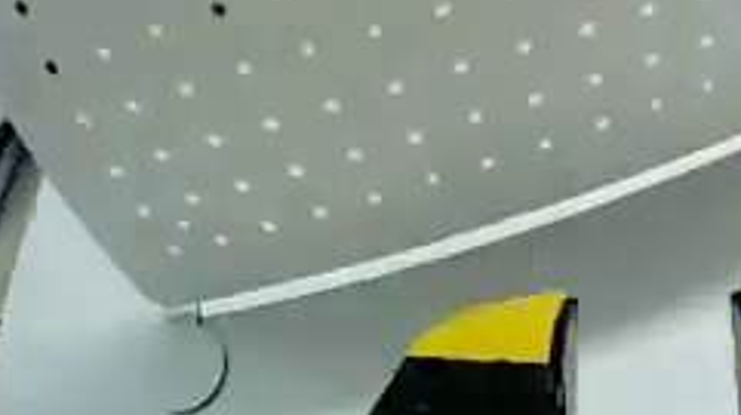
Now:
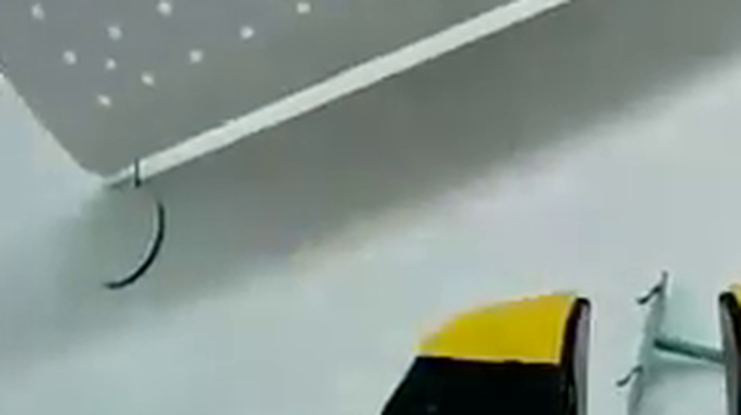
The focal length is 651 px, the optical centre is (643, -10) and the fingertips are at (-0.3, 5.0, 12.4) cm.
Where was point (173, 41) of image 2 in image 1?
[221, 170]
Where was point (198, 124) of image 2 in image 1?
[259, 273]
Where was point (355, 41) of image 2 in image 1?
[408, 198]
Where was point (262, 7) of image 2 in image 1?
[314, 151]
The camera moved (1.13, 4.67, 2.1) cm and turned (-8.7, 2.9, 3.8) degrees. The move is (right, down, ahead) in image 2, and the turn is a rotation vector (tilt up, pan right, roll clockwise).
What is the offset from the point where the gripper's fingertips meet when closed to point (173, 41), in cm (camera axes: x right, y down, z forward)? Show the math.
Match in image 1: (221, 170)
Lens distortion: too large to triangulate
Depth by eye ≈ 20.7 cm
Right of the camera ≈ -18.5 cm
Down from the camera ≈ 2.0 cm
From the fingertips = (right, down, depth) − fingertips = (-18.5, 2.0, 20.7) − (-0.3, 5.0, 12.4) = (-18.2, -3.0, 8.3) cm
If I closed now, would that point be between the fingertips? no
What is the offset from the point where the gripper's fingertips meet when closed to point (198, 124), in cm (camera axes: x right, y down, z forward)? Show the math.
Match in image 1: (259, 273)
Lens distortion: too large to triangulate
Depth by eye ≈ 23.1 cm
Right of the camera ≈ -19.4 cm
Down from the camera ≈ 5.8 cm
From the fingertips = (right, down, depth) − fingertips = (-19.4, 5.8, 23.1) − (-0.3, 5.0, 12.4) = (-19.1, 0.8, 10.7) cm
If I closed now, would that point be between the fingertips? no
